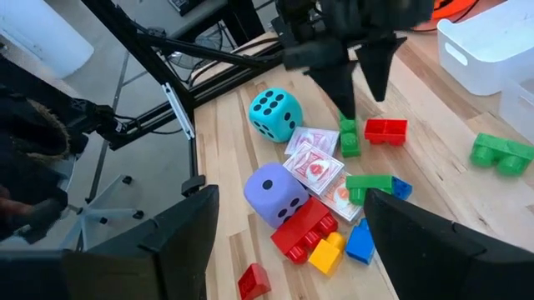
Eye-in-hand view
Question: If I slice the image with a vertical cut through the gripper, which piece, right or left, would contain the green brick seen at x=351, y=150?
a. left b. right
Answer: b

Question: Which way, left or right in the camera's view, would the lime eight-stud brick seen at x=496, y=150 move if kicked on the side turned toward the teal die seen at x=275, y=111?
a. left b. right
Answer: b

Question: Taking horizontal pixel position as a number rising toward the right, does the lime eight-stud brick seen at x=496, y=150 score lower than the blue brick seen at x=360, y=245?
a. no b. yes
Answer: a

